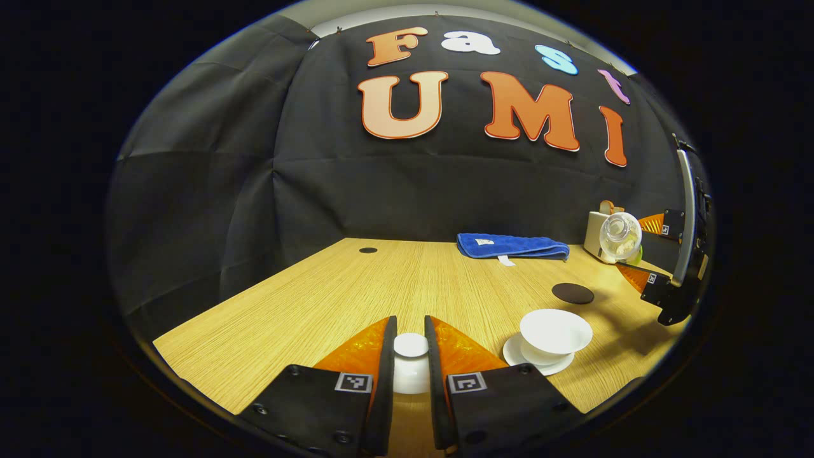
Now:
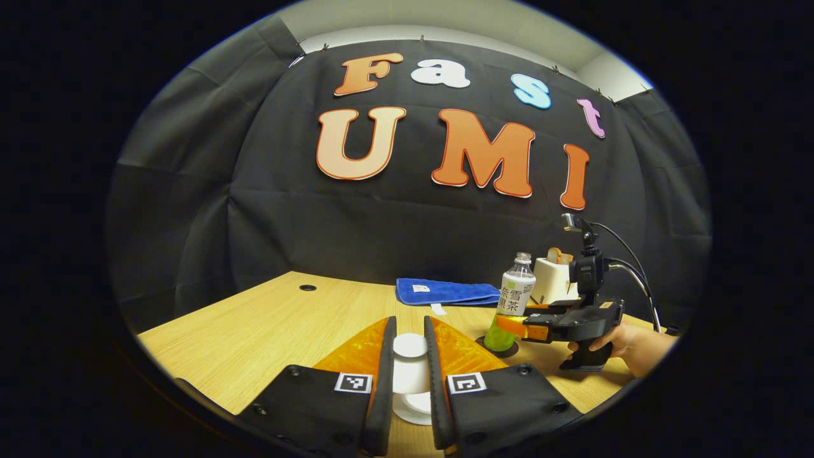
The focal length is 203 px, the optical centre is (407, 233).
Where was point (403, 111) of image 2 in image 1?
[445, 74]
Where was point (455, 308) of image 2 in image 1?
[521, 260]
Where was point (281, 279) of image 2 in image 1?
[337, 246]
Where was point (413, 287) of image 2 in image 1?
[477, 241]
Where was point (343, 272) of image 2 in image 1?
[403, 233]
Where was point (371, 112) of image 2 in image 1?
[413, 76]
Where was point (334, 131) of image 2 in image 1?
[377, 97]
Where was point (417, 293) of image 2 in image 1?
[482, 246]
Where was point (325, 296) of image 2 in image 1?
[389, 256]
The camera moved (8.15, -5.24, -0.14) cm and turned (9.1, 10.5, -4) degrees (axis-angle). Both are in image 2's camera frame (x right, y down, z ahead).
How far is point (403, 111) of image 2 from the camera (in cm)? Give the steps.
In image 1: (445, 74)
Lens distortion: too large to triangulate
Depth by eye ≈ 58.5 cm
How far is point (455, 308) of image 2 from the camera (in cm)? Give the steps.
In image 1: (521, 260)
Lens distortion: too large to triangulate
Depth by eye ≈ 54.1 cm
